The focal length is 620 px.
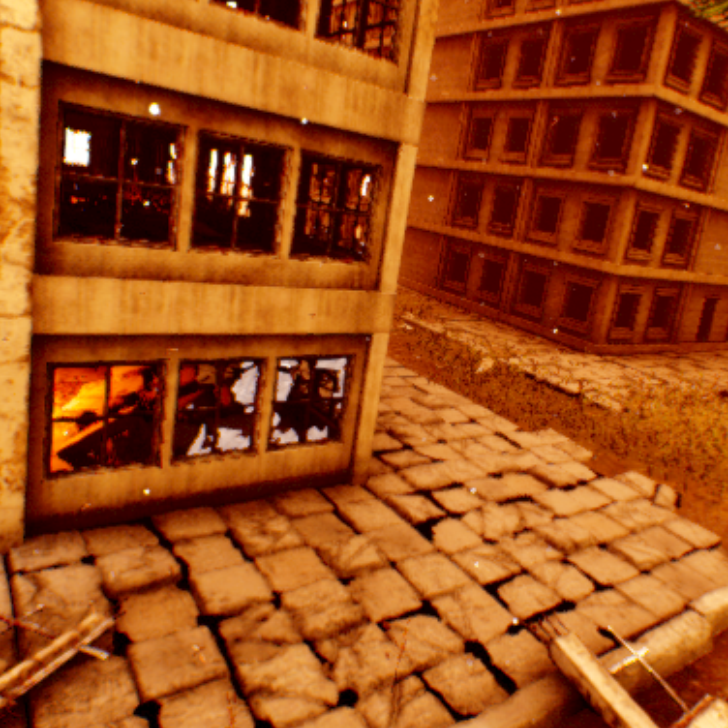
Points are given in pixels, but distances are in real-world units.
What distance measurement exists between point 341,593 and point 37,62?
6.77 metres

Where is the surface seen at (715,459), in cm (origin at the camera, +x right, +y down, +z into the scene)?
(759, 206, 1256)

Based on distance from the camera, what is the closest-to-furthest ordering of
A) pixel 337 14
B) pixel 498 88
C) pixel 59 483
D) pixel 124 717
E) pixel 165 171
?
pixel 124 717, pixel 59 483, pixel 165 171, pixel 498 88, pixel 337 14

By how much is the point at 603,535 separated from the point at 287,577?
5.18 meters

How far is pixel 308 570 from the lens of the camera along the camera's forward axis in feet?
27.4

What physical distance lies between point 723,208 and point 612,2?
933cm

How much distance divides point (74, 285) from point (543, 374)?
44.5 ft

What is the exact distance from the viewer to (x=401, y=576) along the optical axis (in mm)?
8443

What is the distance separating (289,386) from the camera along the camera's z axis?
12.9 meters

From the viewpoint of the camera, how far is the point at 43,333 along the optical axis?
775 cm

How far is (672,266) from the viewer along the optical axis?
77.2 ft

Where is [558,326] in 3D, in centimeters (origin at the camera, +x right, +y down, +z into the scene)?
(790, -154, 2398)

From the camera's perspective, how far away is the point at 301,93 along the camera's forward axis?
8.26 meters

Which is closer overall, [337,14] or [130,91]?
[130,91]

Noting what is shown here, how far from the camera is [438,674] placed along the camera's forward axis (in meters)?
6.84

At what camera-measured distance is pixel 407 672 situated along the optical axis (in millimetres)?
6816

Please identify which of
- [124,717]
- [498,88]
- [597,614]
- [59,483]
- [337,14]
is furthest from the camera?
[337,14]

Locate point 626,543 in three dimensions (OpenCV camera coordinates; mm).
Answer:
(4262, 2873, 9682)

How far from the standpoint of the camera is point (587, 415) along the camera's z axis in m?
15.7

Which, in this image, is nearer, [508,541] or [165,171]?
[508,541]

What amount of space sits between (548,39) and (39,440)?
24.0 metres

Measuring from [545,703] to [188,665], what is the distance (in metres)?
3.59

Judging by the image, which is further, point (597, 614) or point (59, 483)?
point (59, 483)
